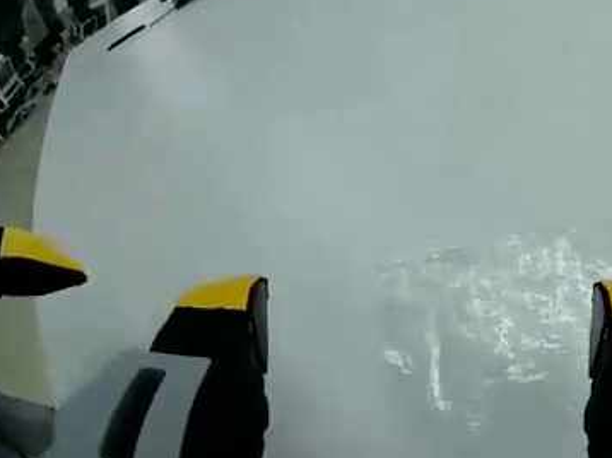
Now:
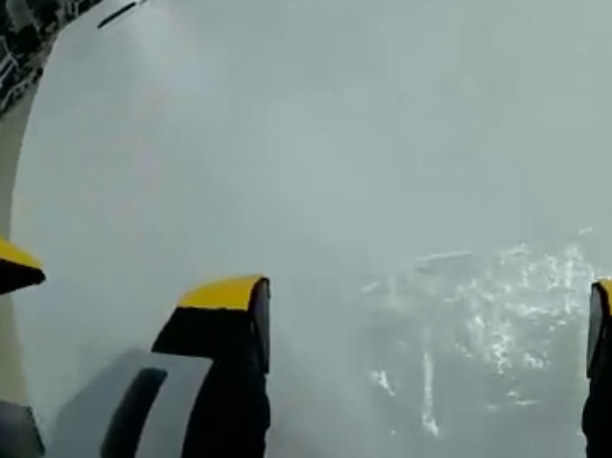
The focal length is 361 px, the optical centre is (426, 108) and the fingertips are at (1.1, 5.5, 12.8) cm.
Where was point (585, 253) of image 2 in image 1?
[572, 243]
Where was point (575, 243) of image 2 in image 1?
[564, 235]
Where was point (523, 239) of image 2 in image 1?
[518, 232]
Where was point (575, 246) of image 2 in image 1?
[564, 238]
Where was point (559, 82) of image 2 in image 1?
[552, 92]
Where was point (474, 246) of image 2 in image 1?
[473, 240]
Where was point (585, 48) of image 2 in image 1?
[577, 59]
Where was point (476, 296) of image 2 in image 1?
[474, 283]
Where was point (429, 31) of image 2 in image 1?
[430, 47]
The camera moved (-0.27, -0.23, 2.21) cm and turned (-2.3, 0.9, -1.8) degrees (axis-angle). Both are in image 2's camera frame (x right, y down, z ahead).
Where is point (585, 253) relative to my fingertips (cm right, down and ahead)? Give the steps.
Same point in image 1: (572, 243)
Lens distortion: too large to triangulate
Depth by eye ≈ 14.7 cm
Right of the camera ≈ 7.4 cm
Down from the camera ≈ 6.8 cm
Offset = (right, down, depth) − fingertips = (7.4, 6.8, 14.7) − (1.1, 5.5, 12.8) = (6.3, 1.3, 1.9) cm
Between the fingers? no
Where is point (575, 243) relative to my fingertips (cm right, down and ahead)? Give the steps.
Same point in image 1: (564, 235)
Lens distortion: too large to triangulate
Depth by eye ≈ 15.2 cm
Right of the camera ≈ 7.0 cm
Down from the camera ≈ 6.4 cm
Offset = (right, down, depth) − fingertips = (7.0, 6.4, 15.2) − (1.1, 5.5, 12.8) = (5.9, 0.9, 2.4) cm
Between the fingers? no
